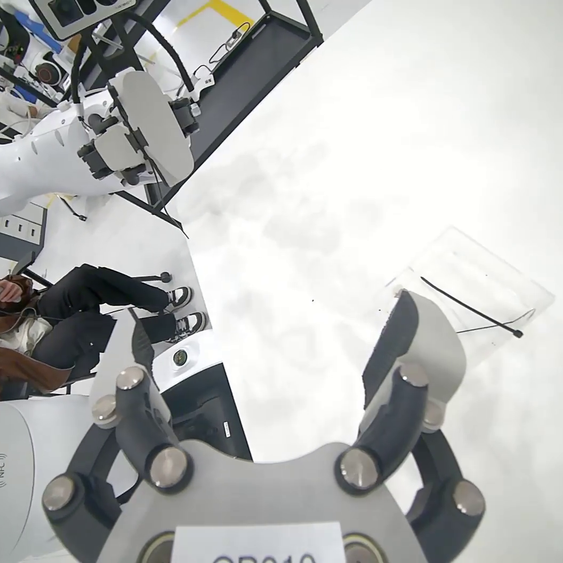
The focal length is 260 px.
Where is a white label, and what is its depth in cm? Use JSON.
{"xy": [318, 542], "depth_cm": 5.5}
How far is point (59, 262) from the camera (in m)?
2.254
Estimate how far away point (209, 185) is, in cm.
47.4
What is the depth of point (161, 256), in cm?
149.2
